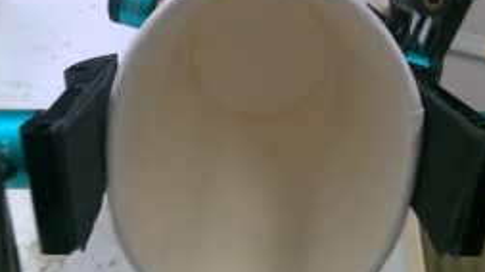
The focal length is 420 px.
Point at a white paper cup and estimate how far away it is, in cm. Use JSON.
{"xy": [305, 226], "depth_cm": 10.0}
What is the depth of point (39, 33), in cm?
30.4
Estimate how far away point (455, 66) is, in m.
0.996
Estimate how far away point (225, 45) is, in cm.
14.0
